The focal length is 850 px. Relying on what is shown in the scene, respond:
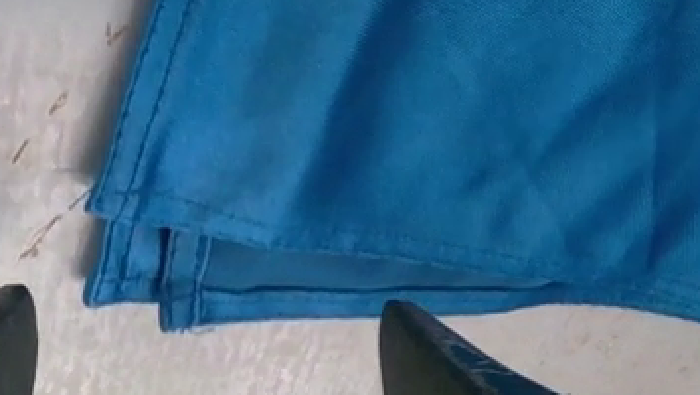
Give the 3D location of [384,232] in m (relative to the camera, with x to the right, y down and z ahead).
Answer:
(0.007, 0.008, 0.194)

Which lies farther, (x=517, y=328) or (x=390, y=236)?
(x=517, y=328)

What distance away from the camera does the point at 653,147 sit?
8.97 inches

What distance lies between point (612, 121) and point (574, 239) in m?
0.035

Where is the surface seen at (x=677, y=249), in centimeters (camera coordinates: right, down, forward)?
(9.1, 1.5, 25.8)

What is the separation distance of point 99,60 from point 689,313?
211 mm

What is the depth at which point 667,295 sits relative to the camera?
0.893 ft

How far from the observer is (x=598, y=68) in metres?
0.200

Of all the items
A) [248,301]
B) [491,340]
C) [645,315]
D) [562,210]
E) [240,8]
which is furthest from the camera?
[645,315]

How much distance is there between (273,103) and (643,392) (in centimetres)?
23.2

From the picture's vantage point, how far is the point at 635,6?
0.632ft

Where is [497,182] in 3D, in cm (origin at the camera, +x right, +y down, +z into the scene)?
(3.3, -0.3, 20.7)

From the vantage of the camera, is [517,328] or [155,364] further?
[517,328]

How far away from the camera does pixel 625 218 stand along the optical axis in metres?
0.239

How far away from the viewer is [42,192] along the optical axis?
0.149 meters

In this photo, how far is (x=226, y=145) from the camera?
158 mm

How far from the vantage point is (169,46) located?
5.56 inches

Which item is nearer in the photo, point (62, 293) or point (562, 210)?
point (62, 293)

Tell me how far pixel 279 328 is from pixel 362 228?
0.120 ft

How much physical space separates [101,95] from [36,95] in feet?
0.038

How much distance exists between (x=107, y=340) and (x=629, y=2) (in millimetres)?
133

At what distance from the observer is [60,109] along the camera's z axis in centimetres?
14.1

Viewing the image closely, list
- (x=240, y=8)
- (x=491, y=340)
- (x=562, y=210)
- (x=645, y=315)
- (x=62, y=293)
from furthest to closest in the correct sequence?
(x=645, y=315) → (x=491, y=340) → (x=562, y=210) → (x=62, y=293) → (x=240, y=8)
